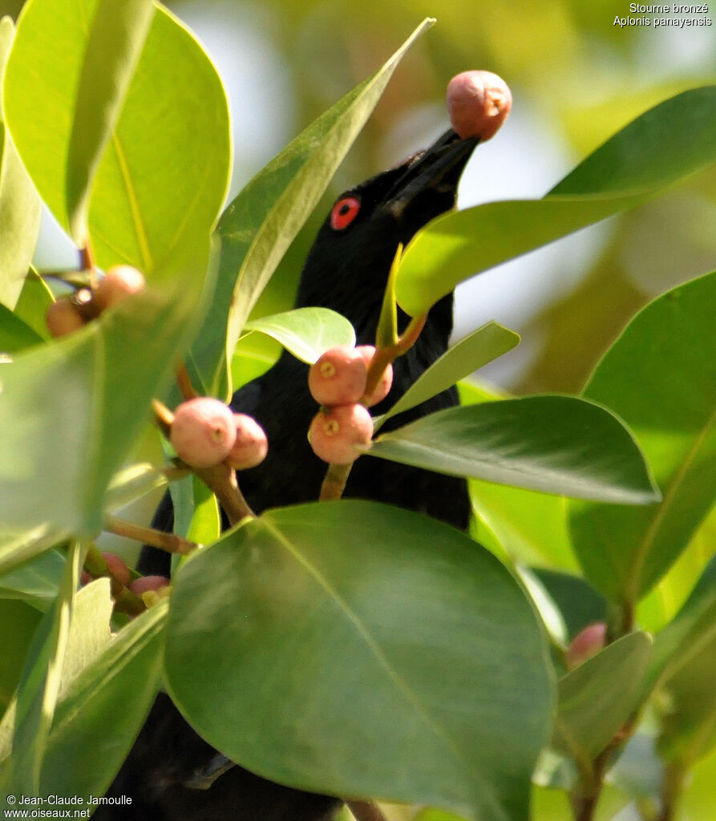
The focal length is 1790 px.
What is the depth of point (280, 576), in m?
0.323
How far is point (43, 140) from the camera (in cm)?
34.7
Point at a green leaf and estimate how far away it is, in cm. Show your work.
Location: (278, 216)
Opposite edges: (196, 364), (422, 22)
Span in pixels = √((422 - 196)² + (364 - 22)²) = 410 px
Actual span ≈ 7.8 cm
Depth = focal length × actual span / span in pixels = 1790 × 7.8 / 410 = 34.1 cm
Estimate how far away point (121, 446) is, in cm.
24.7
